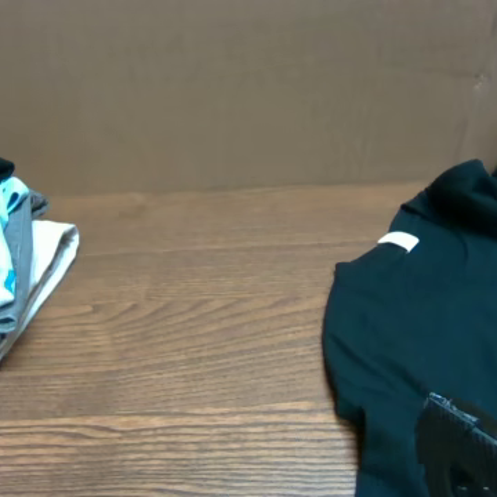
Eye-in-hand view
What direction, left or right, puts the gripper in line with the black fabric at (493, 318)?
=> right
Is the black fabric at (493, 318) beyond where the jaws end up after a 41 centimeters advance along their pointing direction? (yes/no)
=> no
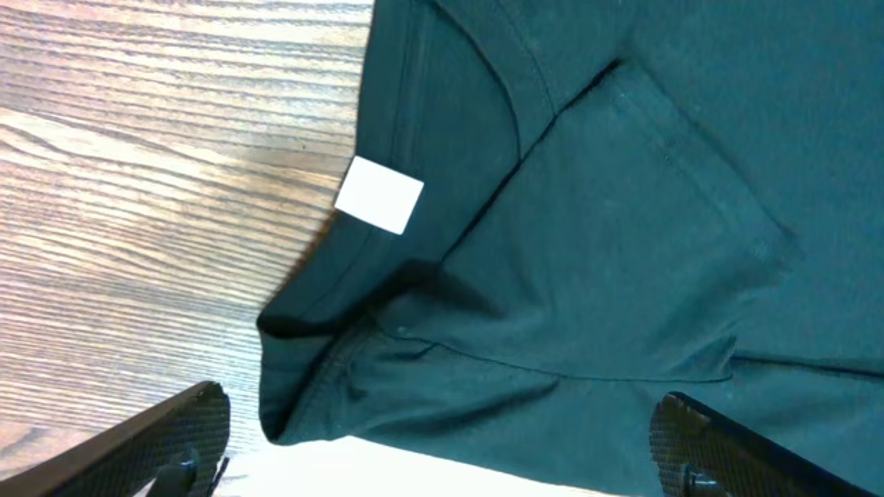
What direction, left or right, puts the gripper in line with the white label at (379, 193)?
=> left
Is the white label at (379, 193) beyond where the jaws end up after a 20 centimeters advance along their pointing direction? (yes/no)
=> no
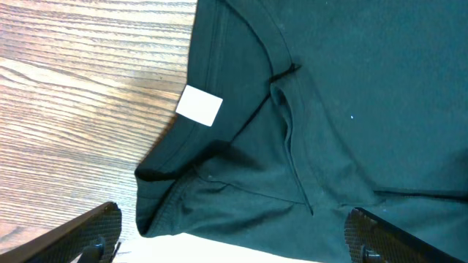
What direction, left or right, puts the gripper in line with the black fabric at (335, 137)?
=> right
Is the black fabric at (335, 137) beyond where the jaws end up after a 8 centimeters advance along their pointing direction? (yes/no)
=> yes
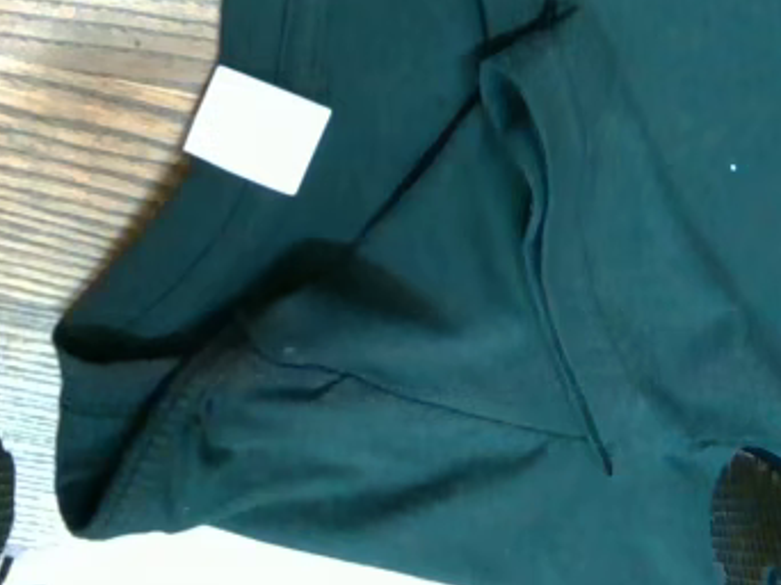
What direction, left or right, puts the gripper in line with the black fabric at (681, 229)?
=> right
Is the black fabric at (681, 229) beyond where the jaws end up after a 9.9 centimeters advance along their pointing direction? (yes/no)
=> yes
